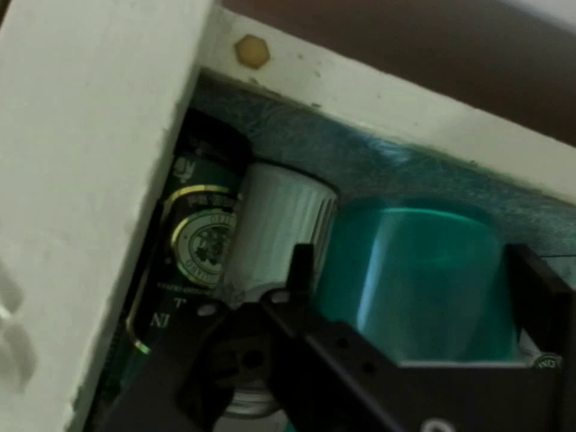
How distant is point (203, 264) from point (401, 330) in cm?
8.9

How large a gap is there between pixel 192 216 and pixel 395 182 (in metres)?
0.10

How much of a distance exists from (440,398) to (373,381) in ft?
0.04

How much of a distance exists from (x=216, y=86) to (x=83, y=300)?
8.3 cm

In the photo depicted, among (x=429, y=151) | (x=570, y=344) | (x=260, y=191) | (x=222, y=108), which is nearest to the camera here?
(x=570, y=344)

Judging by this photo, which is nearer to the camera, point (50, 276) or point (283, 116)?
point (50, 276)

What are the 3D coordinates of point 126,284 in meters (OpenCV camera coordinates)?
(-0.045, 0.019, 0.128)

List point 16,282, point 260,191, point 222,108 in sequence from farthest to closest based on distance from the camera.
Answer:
1. point 260,191
2. point 222,108
3. point 16,282

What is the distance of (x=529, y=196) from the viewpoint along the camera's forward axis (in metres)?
0.17

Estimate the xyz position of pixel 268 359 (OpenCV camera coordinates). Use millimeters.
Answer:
(-5, 38, 118)

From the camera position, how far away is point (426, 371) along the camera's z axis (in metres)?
0.09

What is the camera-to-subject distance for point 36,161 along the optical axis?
0.377 ft

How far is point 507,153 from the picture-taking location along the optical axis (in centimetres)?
16.1

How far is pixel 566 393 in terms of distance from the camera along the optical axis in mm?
73

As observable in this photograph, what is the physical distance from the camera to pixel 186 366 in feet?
0.31

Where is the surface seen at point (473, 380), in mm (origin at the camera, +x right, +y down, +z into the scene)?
(39, 34, 88)

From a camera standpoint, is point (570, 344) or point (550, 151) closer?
point (570, 344)

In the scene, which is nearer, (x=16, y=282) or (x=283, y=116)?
(x=16, y=282)

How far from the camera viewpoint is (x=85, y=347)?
0.372 ft

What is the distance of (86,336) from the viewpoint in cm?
11.3

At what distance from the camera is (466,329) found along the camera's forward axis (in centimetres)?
14.8

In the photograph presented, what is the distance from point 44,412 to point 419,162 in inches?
5.62
